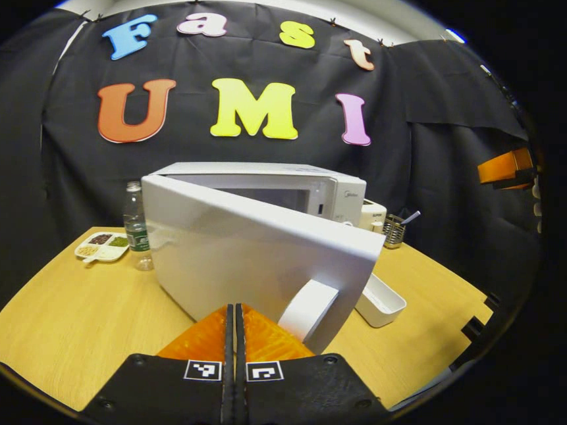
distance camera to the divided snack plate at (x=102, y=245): 39 cm
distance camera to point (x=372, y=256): 11 cm
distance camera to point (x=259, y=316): 12 cm
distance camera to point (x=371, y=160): 93 cm
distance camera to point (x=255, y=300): 16 cm
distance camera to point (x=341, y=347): 26 cm
